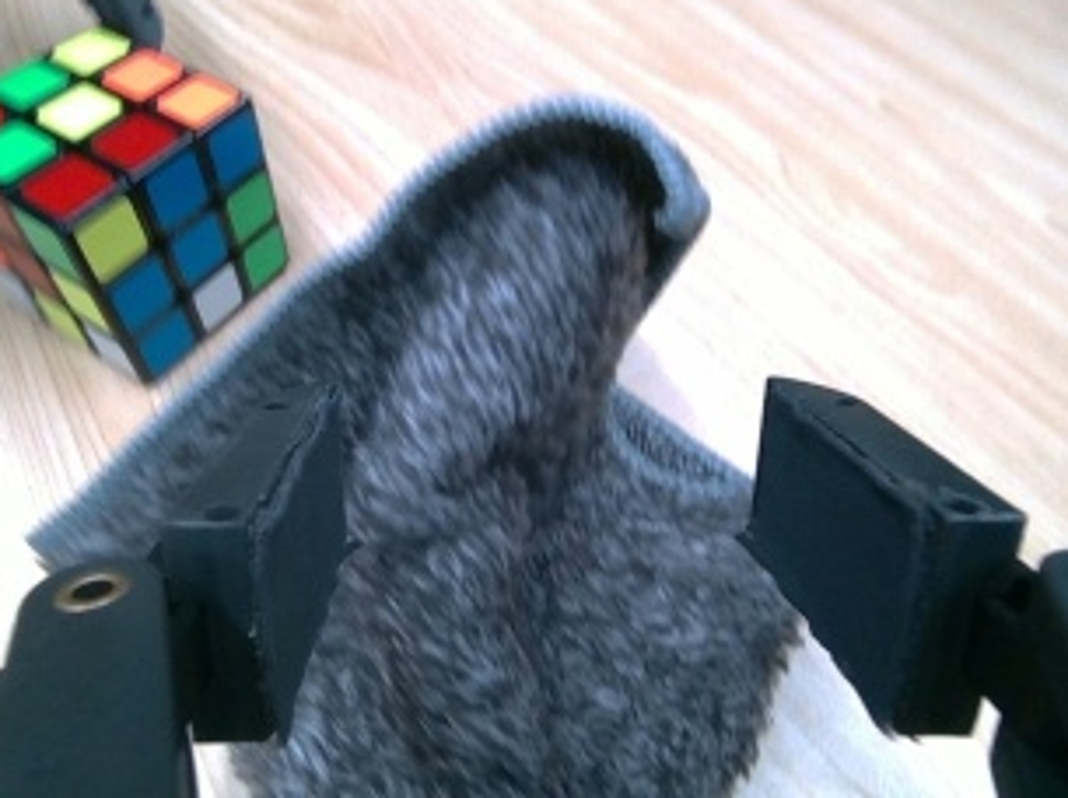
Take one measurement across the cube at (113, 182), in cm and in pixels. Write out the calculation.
Real size ~ 7.7 cm
Edge pixels: (44, 58), (202, 339)
Size in the image = sqrt((202 - 44)**2 + (339 - 58)**2) = 322 px
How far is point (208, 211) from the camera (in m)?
0.18
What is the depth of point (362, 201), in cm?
24.5
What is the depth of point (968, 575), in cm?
6.6
